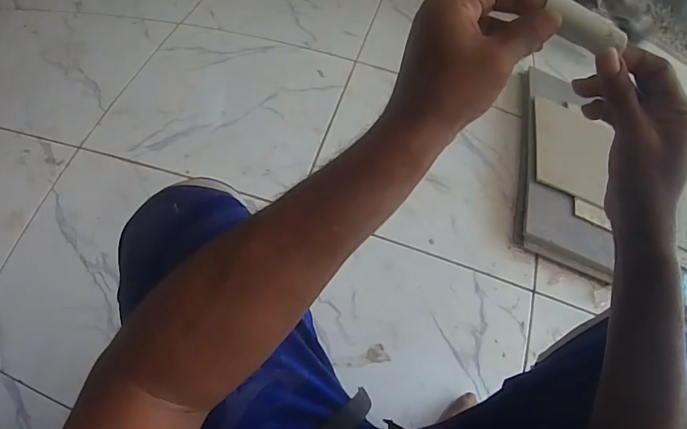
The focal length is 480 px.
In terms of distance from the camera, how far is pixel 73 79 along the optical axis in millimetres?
1051

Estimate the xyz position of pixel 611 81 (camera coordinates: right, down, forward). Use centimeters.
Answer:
(17.6, -9.0, 26.9)

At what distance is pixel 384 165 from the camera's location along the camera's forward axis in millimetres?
272

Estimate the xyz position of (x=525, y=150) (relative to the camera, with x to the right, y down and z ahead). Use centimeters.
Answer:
(43.4, -15.8, 107.8)

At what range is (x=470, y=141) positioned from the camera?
1.091 m

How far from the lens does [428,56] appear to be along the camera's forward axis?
270 mm

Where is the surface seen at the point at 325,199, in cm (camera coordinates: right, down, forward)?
(-1.0, -0.8, 27.0)

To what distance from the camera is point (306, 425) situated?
1.321 feet

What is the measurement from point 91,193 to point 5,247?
21.3 cm

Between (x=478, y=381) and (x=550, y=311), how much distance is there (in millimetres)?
226

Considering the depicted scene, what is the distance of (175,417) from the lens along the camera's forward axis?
26.2cm

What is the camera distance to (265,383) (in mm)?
368

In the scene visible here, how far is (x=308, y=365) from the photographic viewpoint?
0.402 meters

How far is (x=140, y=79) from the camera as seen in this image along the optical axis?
106.2cm

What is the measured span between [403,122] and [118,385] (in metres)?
0.229
